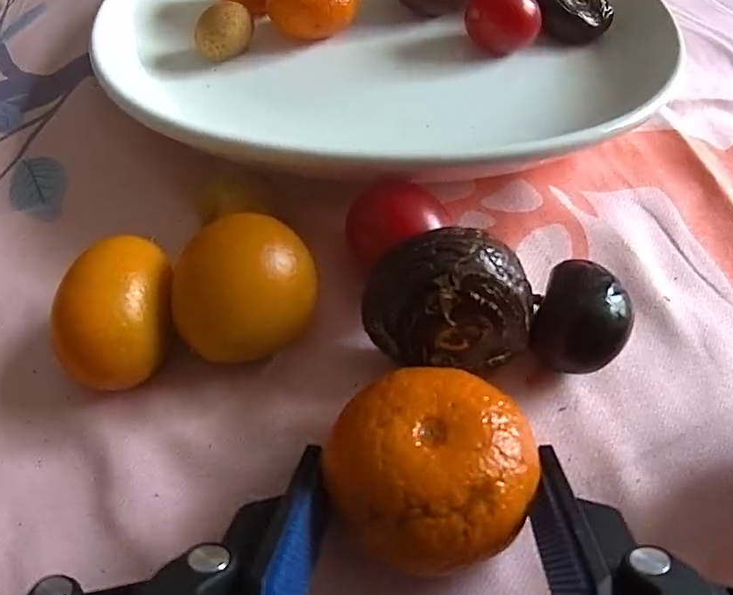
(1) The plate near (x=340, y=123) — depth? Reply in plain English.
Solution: It's 18.2 cm away.
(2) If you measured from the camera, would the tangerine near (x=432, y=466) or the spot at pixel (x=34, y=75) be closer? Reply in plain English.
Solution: I'd say the tangerine near (x=432, y=466).
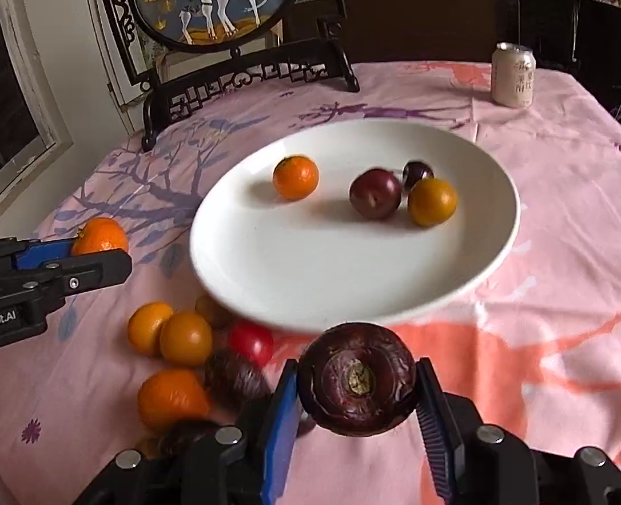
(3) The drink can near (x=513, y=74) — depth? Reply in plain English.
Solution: It's 37.5 cm away.
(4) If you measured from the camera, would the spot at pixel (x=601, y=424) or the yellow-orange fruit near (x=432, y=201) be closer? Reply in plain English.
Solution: I'd say the spot at pixel (x=601, y=424).
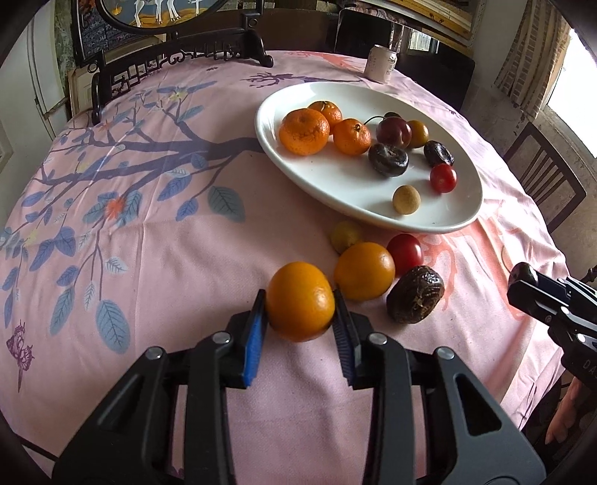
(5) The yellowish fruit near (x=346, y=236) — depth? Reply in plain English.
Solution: It's 14.6 cm away.
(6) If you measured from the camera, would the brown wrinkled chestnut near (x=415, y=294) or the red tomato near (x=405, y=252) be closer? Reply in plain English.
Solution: I'd say the brown wrinkled chestnut.
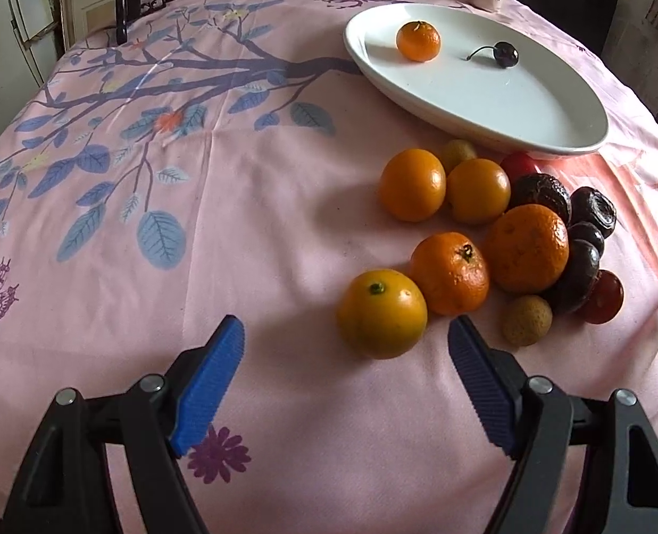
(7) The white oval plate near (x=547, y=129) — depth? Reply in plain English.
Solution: It's 21.0 cm away.
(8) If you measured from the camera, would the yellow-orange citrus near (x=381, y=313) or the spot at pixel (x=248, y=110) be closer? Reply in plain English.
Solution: I'd say the yellow-orange citrus near (x=381, y=313).
